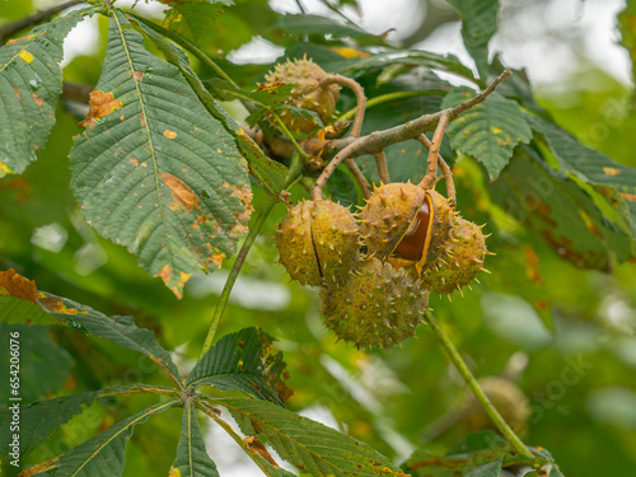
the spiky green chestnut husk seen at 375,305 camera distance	0.484m
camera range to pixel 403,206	0.455m
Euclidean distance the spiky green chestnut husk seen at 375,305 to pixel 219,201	0.112m
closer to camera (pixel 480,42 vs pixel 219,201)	Pixel 219,201
